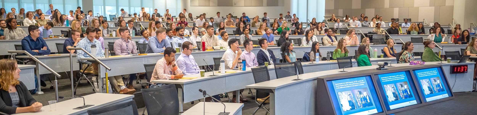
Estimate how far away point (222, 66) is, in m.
4.855
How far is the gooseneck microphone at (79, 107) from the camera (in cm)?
264.5
